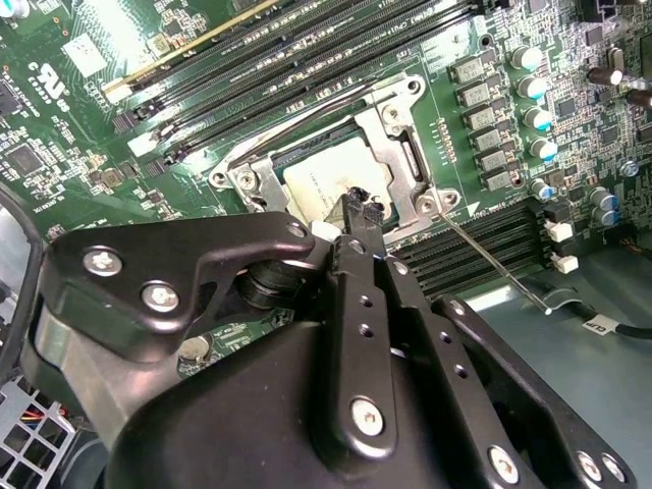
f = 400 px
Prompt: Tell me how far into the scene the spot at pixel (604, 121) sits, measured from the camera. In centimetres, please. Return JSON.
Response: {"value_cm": 18}

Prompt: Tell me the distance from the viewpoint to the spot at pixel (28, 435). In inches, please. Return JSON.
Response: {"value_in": 9}

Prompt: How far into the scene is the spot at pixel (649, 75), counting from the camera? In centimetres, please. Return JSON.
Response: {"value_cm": 17}

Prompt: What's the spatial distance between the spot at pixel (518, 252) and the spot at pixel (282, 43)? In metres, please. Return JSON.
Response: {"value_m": 0.15}

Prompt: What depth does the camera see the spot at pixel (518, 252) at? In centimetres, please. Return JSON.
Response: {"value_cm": 21}

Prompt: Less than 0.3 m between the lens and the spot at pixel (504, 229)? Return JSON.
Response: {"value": true}

